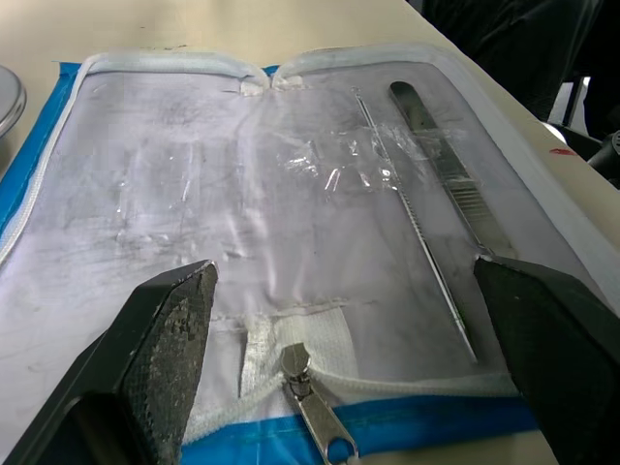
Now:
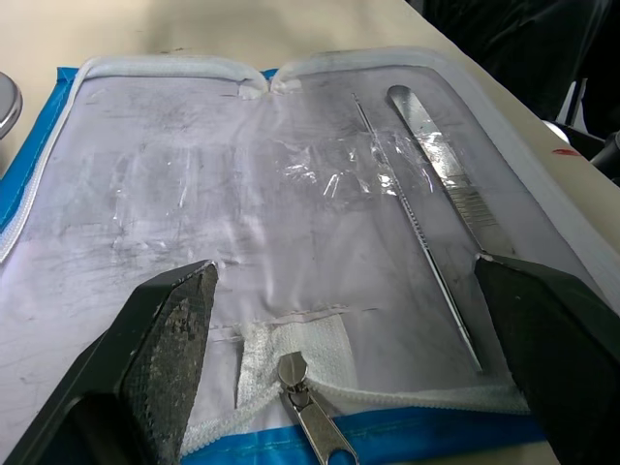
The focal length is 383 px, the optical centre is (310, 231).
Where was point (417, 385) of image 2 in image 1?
[416, 375]
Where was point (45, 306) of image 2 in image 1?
[50, 297]
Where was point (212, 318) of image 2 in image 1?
[214, 314]
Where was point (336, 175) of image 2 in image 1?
[337, 169]
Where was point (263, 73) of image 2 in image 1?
[265, 69]
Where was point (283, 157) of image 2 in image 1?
[285, 151]
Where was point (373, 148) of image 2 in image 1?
[374, 143]
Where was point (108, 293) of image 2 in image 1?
[113, 284]
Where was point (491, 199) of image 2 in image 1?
[490, 194]
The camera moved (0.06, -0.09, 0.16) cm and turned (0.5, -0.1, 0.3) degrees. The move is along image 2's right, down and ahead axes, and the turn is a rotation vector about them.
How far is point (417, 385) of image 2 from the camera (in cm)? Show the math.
Match in image 1: (416, 375)
Lens distortion: small
Without the rotation = (416, 375) rotated by (-0.5, 0.1, -0.3) degrees = (418, 378)
Shift in y = 378 − 385 = -7 px, too small to triangulate
Depth by eye ≈ 8.2 cm
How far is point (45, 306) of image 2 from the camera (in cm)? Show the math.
Match in image 1: (50, 297)
Lens distortion: small
Without the rotation = (50, 297) rotated by (-0.5, 0.1, -0.3) degrees = (51, 302)
Shift in x = 51 − 45 = 6 px, too small to triangulate
Depth by eye ≈ 9.5 cm
